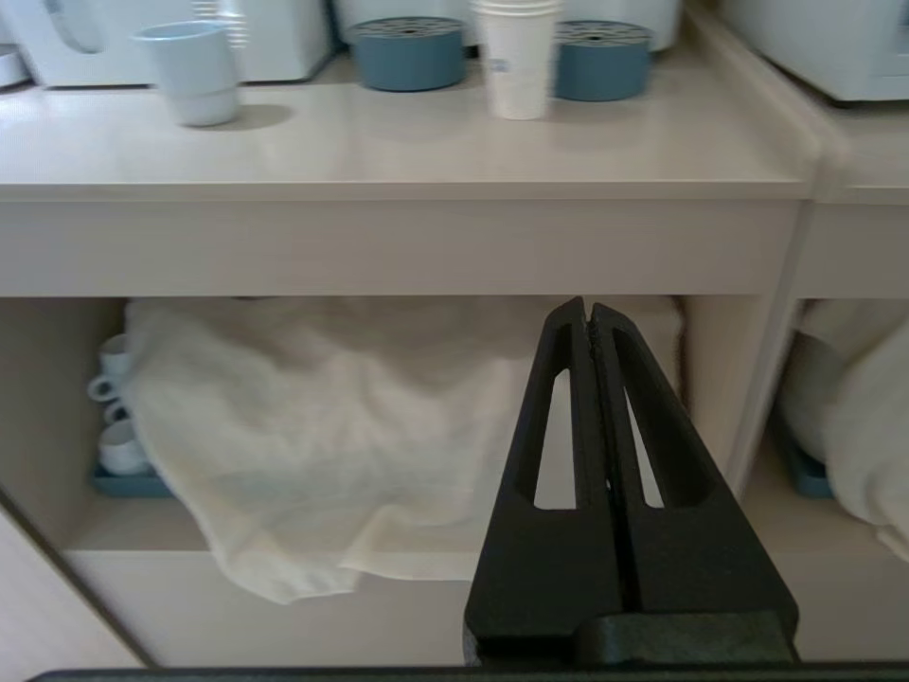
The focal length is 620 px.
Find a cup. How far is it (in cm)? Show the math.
Position in the image: (190, 58)
Opposite edges: (155, 84), (234, 60)
Apparent span = √((234 − 155)² + (84 − 60)²) = 83 px
True span ≈ 6.8 cm
Distance from the camera = focal length × true span ÷ apparent span = 620 × 6.8 ÷ 83 = 50.8 cm
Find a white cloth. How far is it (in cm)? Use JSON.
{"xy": [326, 405], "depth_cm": 74.9}
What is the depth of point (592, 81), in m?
0.59
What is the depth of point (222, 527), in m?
0.76
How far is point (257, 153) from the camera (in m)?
0.50
